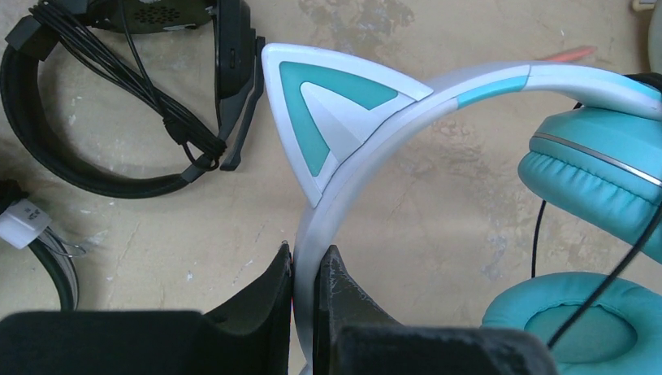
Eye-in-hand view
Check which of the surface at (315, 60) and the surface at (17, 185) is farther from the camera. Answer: The surface at (17, 185).
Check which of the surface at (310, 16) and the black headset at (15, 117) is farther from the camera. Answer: The surface at (310, 16).
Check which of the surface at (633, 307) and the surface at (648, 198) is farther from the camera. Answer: The surface at (633, 307).
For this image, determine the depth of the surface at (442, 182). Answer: ~39.7 cm.
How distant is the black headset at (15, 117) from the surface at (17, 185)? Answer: ~4.7 cm.
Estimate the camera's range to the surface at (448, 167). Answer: ~39.9 cm.
